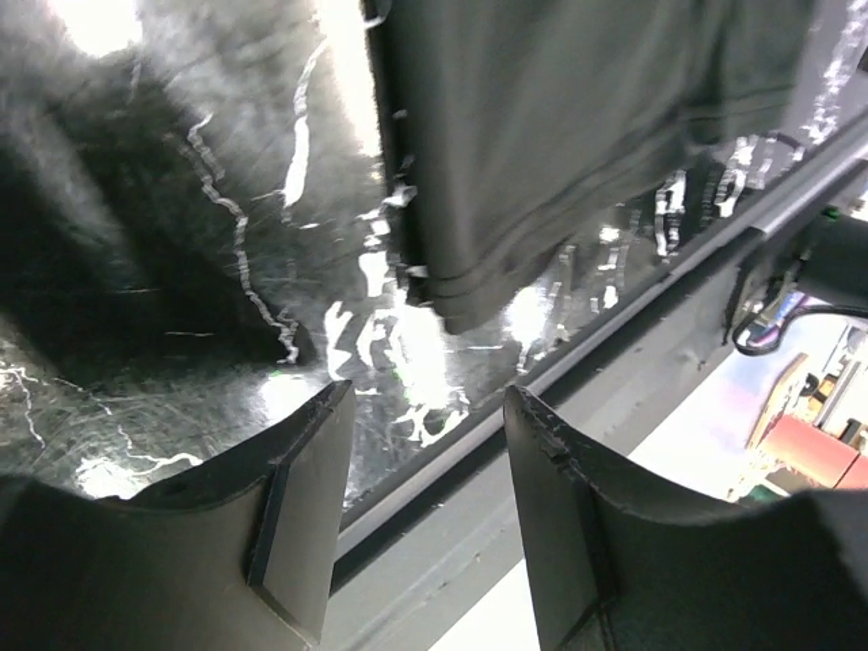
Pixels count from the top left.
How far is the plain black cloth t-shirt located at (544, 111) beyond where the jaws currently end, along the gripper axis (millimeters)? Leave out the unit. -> 77
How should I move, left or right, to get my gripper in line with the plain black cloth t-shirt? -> right
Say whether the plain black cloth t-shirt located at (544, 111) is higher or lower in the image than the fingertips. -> higher
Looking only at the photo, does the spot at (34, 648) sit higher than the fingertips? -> no
